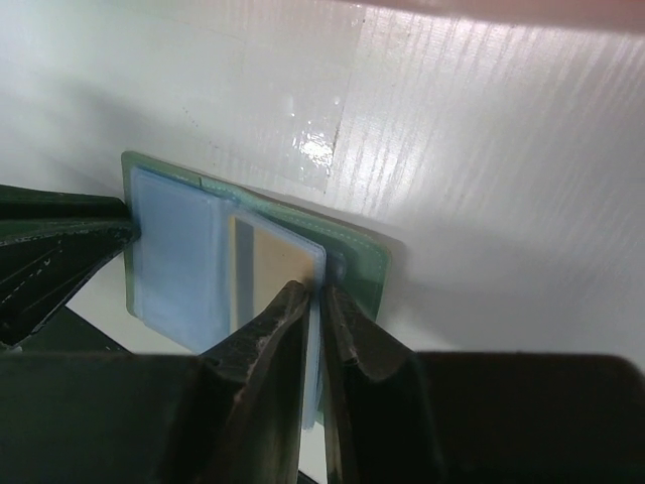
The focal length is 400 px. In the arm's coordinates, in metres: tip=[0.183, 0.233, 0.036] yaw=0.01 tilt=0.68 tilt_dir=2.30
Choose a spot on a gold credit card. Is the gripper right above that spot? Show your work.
Gold credit card: pixel (271, 271)
Where the gripper would land: (339, 265)
Error right in the image ≈ -0.034 m
Error up in the image ≈ -0.010 m
Image right, in the arm's axes = (cos(yaw), sin(yaw)) = (cos(0.01), sin(0.01)) = (1.000, 0.010)
Image up, in the arm's axes = (-sin(yaw), cos(yaw)) = (-0.010, 1.000)
Move = error right · image right + error up · image up = -0.034 · (1.000, 0.010) + (-0.010) · (-0.010, 1.000) = (-0.034, -0.010) m
New position = tip + move = (0.183, 0.233) + (-0.034, -0.010) = (0.149, 0.223) m
Distance to move = √((-0.034)² + (-0.010)²) = 0.035 m
Lined up (within 0.02 m)? 0.035 ≥ 0.02, so no
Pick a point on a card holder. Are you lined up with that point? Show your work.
Card holder: pixel (175, 257)
Where the gripper would land: (339, 265)
Error right in the image ≈ -0.096 m
Error up in the image ≈ -0.016 m (measured in the arm's xy plane; from this camera angle, the point appears above the landing spot)
Image right, in the arm's axes = (cos(yaw), sin(yaw)) = (cos(0.01), sin(0.01)) = (1.000, 0.010)
Image up, in the arm's axes = (-sin(yaw), cos(yaw)) = (-0.010, 1.000)
Move = error right · image right + error up · image up = -0.096 · (1.000, 0.010) + (-0.016) · (-0.010, 1.000) = (-0.096, -0.017) m
New position = tip + move = (0.183, 0.233) + (-0.096, -0.017) = (0.087, 0.216) m
Distance to move = √((-0.096)² + (-0.017)²) = 0.097 m
Lined up (within 0.02 m)? 0.097 ≥ 0.02, so no
